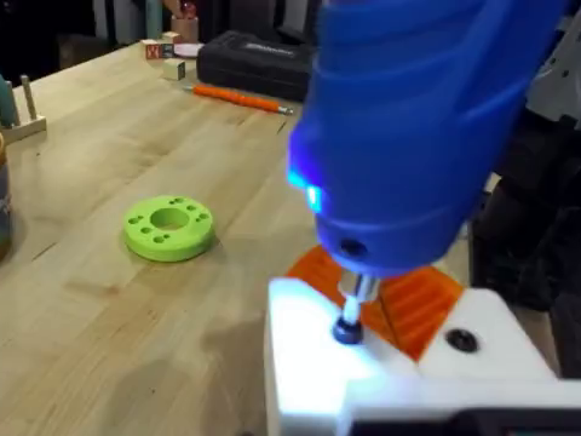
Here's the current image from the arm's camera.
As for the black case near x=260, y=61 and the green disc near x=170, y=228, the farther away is the black case.
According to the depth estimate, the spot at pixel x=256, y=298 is 38.3 cm from the camera.
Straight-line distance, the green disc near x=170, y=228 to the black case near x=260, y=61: 44.0 cm.
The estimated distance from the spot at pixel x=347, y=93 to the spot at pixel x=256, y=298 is 29.8 cm.
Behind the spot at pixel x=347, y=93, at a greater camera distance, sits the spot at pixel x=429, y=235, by 2.0 cm.
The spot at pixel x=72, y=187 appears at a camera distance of 47.6 cm.
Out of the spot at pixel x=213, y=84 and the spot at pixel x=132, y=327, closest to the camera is the spot at pixel x=132, y=327.
